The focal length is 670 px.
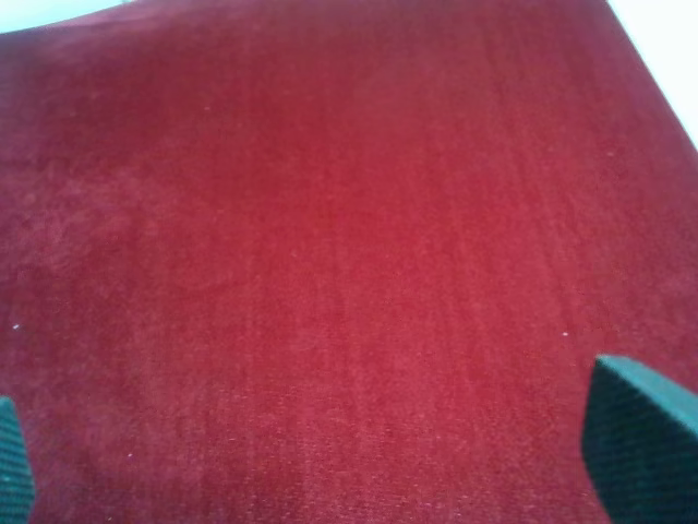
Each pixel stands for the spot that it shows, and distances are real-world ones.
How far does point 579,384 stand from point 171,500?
9.27 inches

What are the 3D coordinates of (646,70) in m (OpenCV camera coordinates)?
(0.226, -0.160, 0.525)

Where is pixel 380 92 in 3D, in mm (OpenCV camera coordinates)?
(19, -144, 526)

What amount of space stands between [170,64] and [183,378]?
0.935 ft

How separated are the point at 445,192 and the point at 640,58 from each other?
20.8 cm

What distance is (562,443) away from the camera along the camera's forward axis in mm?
368

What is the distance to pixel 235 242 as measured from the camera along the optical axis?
0.453 meters

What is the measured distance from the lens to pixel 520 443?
0.370 m

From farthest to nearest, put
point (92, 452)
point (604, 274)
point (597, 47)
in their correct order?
point (597, 47) → point (604, 274) → point (92, 452)

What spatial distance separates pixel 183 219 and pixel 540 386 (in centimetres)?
26.0

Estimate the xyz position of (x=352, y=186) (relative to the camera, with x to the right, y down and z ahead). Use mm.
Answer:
(-2, -64, 475)

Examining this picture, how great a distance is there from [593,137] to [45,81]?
0.434 m

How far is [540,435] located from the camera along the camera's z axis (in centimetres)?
37.2

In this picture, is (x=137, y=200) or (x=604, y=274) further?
(x=137, y=200)

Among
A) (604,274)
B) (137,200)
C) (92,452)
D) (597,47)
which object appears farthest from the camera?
(597,47)

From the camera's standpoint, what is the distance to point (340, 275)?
0.435 meters

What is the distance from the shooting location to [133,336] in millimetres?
417

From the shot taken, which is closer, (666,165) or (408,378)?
(408,378)

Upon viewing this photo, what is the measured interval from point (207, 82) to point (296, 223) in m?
0.164

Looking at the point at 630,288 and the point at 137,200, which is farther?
the point at 137,200

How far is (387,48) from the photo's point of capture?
55.4 cm

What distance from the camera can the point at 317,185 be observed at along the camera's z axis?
1.567 feet

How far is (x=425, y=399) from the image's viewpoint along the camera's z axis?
1.268 feet
